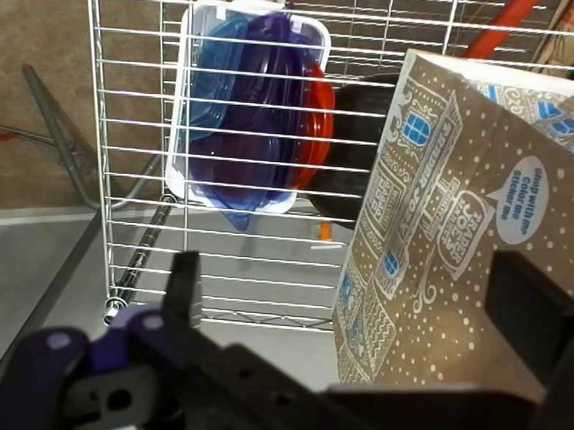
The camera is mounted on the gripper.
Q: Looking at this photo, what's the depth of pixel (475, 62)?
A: 51.0 cm
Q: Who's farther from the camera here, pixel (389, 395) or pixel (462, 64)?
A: pixel (462, 64)
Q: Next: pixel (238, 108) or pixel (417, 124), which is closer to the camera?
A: pixel (417, 124)
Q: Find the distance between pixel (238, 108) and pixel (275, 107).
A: 5.3 cm
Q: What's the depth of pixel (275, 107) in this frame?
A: 69.2 cm
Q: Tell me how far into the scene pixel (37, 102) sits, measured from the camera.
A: 153.3 cm
